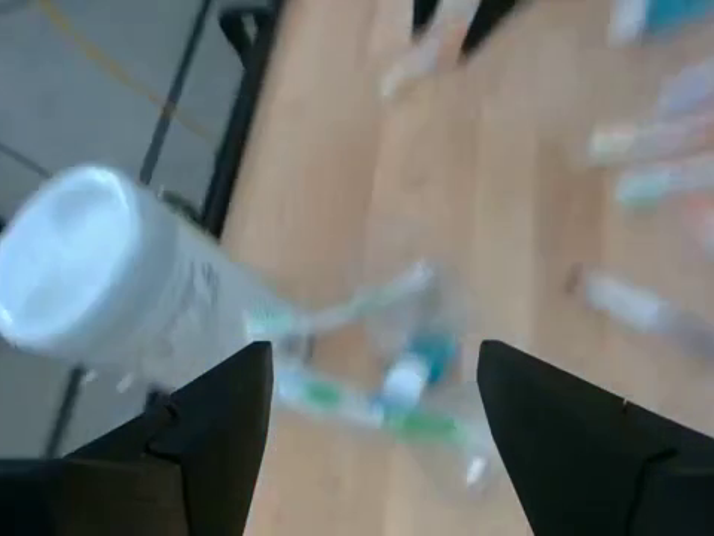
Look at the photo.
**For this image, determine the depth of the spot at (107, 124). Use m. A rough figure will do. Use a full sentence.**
From the viewpoint of this photo, the spot at (107, 124) is 2.09 m away.

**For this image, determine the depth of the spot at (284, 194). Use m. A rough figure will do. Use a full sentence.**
From the viewpoint of this photo, the spot at (284, 194) is 0.47 m away.

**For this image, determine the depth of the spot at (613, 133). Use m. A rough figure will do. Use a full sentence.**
From the viewpoint of this photo, the spot at (613, 133) is 0.39 m away.

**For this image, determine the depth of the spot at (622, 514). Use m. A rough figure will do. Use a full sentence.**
From the viewpoint of this photo, the spot at (622, 514) is 0.06 m away.

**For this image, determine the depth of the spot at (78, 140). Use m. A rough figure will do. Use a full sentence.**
From the viewpoint of this photo, the spot at (78, 140) is 2.12 m away.

